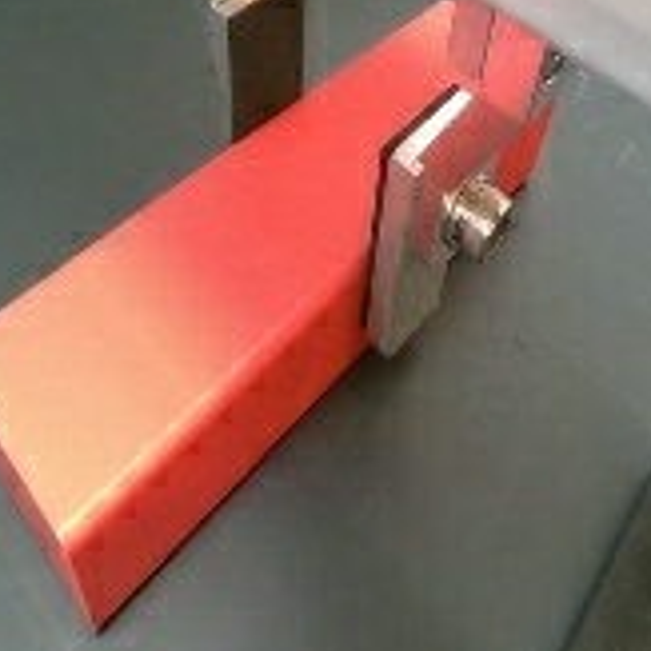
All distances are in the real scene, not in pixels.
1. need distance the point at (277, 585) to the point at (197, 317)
1.6 inches
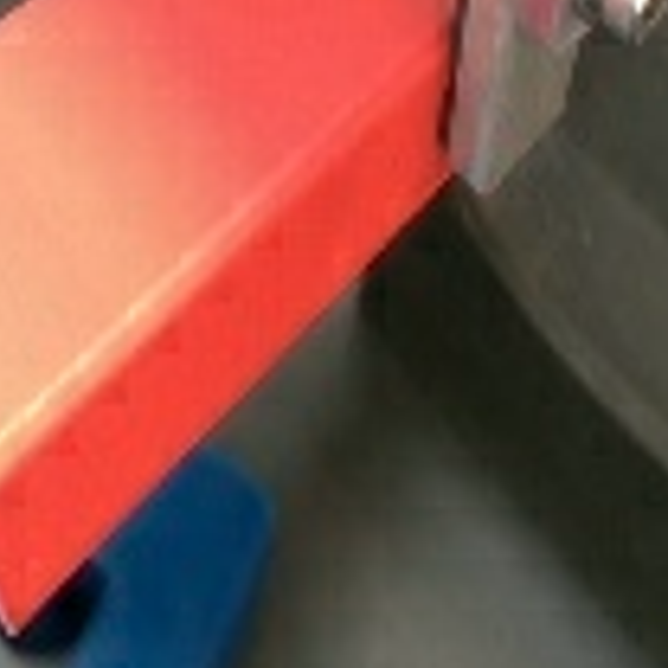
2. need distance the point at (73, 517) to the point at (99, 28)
1.8 inches
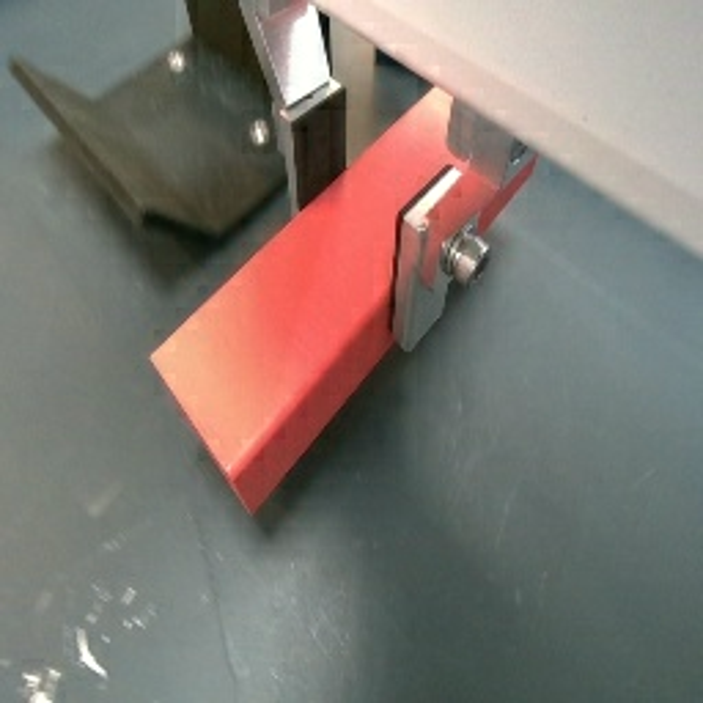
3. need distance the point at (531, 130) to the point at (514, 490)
4.2 inches
